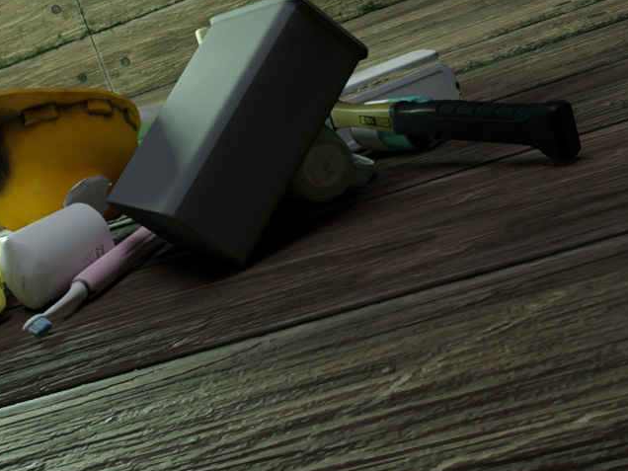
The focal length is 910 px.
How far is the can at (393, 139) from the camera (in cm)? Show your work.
Endpoints: (350, 129), (438, 142)
Physical size ≈ 9.3 cm
Size in the image = √((438 − 350)² + (142 − 129)²) = 89 px
Distance from the camera = focal length × physical size ÷ size in the image = 910 × 9.3 ÷ 89 = 95.1 cm
